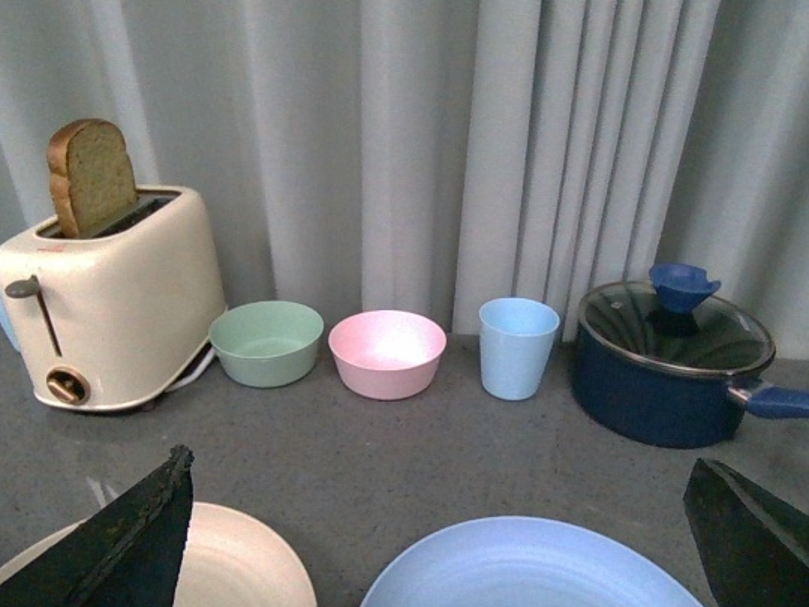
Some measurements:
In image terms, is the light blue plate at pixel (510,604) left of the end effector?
No

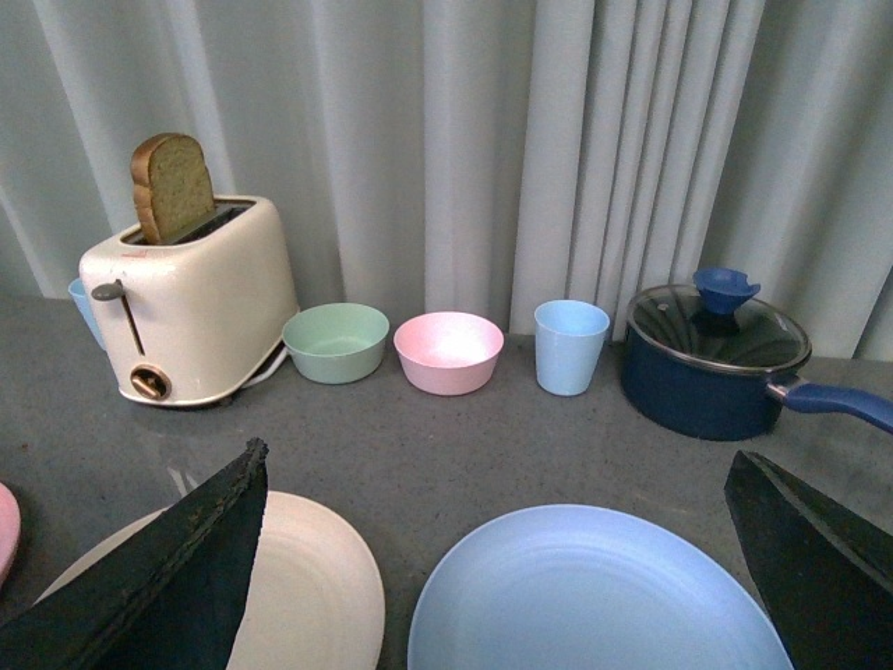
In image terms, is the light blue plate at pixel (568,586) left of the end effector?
No

